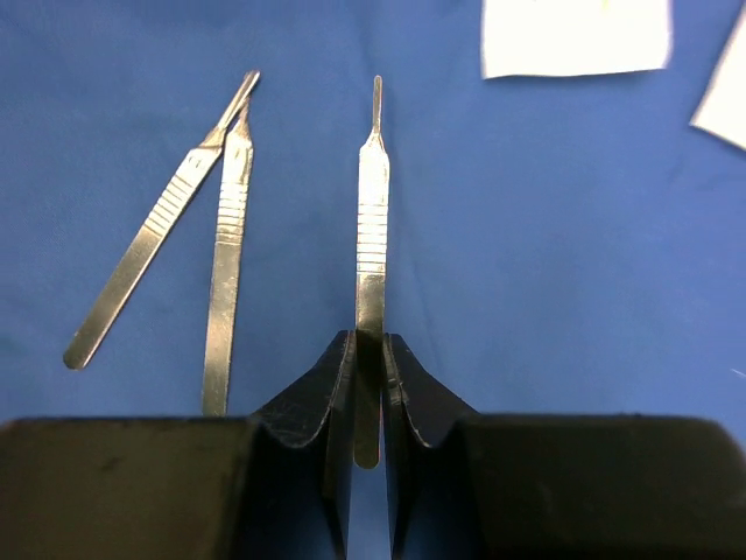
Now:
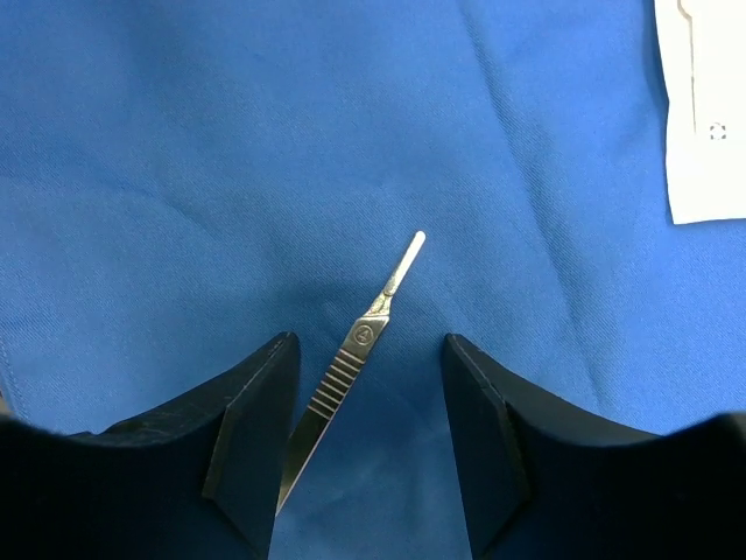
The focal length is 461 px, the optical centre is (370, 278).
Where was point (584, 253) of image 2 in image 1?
[404, 101]
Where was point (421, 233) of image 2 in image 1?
[255, 72]
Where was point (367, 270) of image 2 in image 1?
[204, 104]
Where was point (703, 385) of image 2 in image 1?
[502, 229]
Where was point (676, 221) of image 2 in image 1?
[489, 74]
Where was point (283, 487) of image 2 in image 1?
[118, 297]
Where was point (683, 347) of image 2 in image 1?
[488, 193]
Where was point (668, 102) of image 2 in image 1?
out of view
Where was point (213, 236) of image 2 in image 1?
[62, 63]
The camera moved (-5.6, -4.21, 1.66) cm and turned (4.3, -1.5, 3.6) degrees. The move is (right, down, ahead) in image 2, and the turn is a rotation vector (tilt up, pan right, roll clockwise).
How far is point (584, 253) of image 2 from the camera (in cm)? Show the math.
Match in image 1: (404, 101)
Lens distortion: small
Corrected for the turn = (404, 101) rotated by (-4.3, 1.5, -3.6) degrees = (405, 137)
Shift in x = 405 - 584 = -179 px
Pixels from centre = 405 - 370 = 35 px
Depth = (focal length * move right - pixels from centre * move ahead) / shift = (461 * (-5.6) - 35 * 1.66) / (-179) = (-2581.6 - 58.1) / (-179) = -2639.7 / (-179) = 14.7 cm
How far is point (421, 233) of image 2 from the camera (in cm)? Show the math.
Match in image 1: (255, 72)
Lens distortion: small
Corrected for the turn = (255, 72) rotated by (-4.3, 1.5, -3.6) degrees = (260, 120)
Shift in x = 260 - 421 = -161 px
Pixels from centre = 260 - 370 = -110 px
Depth = (focal length * move right - pixels from centre * move ahead) / shift = (461 * (-5.6) - (-110) * 1.66) / (-161) = (-2581.6 - (-182.6)) / (-161) = -2399 / (-161) = 14.9 cm
